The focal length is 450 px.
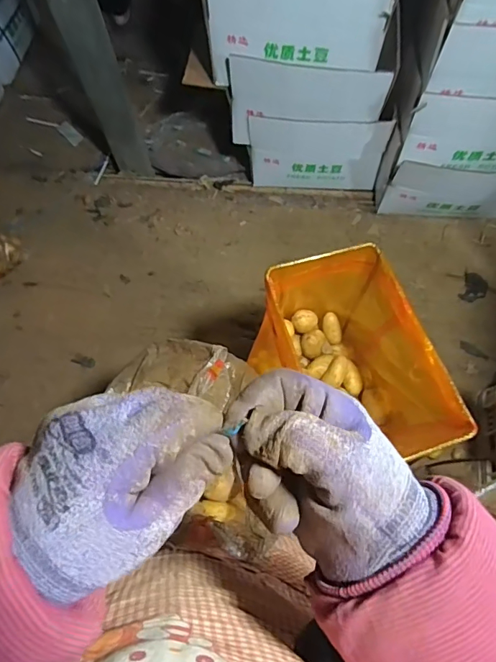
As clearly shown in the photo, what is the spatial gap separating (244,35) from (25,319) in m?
0.950

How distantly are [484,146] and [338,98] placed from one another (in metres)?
0.366

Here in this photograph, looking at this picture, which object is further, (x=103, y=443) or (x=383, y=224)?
(x=383, y=224)

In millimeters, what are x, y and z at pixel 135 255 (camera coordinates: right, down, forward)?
(-334, -223, 1331)

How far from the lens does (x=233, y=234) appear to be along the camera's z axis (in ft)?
4.484

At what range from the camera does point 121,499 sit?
0.612 feet

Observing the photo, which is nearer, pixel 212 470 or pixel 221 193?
pixel 212 470

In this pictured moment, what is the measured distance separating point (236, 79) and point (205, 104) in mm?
501

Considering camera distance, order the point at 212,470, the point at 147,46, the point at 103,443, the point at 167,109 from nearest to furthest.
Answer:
the point at 103,443 → the point at 212,470 → the point at 167,109 → the point at 147,46

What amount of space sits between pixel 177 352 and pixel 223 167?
958 mm

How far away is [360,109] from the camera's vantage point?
110.4cm

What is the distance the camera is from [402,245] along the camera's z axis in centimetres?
129.9

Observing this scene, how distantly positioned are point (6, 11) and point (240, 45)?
43.02 inches

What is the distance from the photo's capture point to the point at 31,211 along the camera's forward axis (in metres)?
1.400

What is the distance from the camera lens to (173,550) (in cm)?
40.1

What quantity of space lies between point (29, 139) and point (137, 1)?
686 mm

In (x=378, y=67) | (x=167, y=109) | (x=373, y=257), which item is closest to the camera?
(x=373, y=257)

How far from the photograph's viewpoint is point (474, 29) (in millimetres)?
816

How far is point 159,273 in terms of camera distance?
1.339m

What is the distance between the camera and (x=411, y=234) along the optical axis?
4.307 ft

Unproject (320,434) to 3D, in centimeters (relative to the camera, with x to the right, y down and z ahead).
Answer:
(3.3, 4.6, 20.1)

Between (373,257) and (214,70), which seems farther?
(214,70)

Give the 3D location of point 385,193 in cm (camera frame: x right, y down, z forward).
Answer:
(39.0, -38.8, 126.9)
